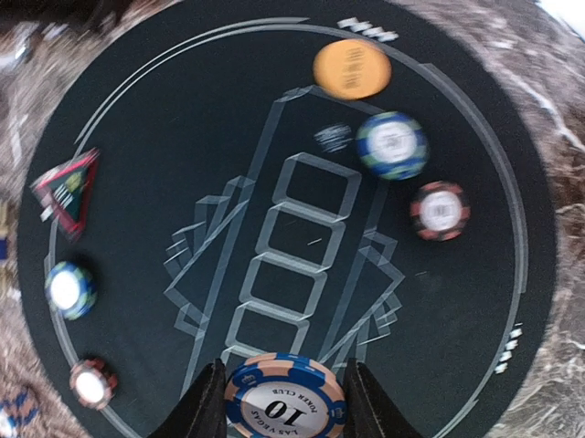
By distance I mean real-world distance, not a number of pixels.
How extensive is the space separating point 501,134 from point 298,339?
0.740 feet

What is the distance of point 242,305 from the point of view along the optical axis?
207 mm

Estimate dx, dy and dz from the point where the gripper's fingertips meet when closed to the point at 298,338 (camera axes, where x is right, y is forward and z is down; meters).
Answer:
(0.009, 0.113, 0.030)

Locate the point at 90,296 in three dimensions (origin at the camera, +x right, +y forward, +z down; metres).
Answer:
(-0.145, 0.200, 0.057)

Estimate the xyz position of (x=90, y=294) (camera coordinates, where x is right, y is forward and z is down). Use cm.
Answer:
(-14.5, 19.9, 5.6)

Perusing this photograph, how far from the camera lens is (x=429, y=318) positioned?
0.20 metres

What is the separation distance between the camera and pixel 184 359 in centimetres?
20.7

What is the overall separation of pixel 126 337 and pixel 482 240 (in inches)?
11.06

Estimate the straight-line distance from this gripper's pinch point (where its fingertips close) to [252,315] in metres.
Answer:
0.12

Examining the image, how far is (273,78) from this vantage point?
0.21m

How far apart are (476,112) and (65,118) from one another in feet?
1.11

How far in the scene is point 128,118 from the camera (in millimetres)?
210

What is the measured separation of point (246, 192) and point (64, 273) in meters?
0.15

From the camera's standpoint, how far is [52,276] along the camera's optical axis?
0.19 metres

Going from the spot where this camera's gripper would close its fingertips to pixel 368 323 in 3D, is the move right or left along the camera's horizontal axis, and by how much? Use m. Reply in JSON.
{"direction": "right", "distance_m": 0.059}

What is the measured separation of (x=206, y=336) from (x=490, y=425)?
10.60 inches

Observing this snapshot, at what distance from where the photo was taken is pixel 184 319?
208 millimetres

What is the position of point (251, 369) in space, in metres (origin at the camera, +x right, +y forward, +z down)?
(-0.009, 0.084, 0.043)

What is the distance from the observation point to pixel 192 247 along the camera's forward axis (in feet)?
0.68

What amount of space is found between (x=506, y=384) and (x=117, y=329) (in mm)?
332

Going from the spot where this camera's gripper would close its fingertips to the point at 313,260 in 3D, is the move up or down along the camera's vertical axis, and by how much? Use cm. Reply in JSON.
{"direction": "up", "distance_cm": 2.5}

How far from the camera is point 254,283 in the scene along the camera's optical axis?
207 mm
